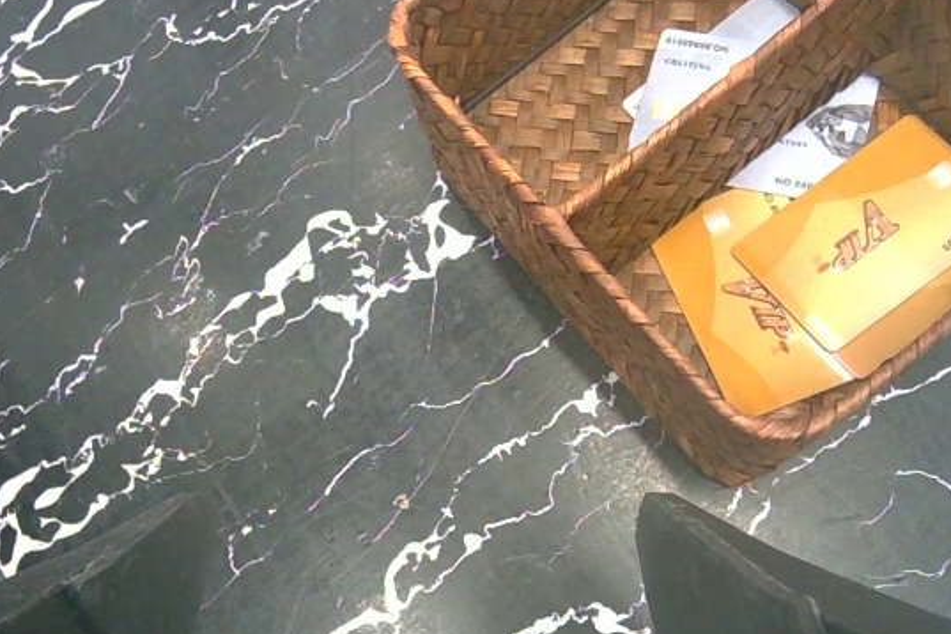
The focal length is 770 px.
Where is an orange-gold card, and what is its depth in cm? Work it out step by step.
Location: (773, 367)
Opposite edges: (710, 201), (788, 402)
Apparent size = √((788 − 710)² + (402 − 201)²) = 216 px
Real size ≈ 8.3 cm
Depth = focal length × real size ÷ apparent size = 770 × 8.3 ÷ 216 = 29.6 cm
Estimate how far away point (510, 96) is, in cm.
32.1
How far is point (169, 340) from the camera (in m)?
0.34
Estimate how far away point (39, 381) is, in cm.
34.9
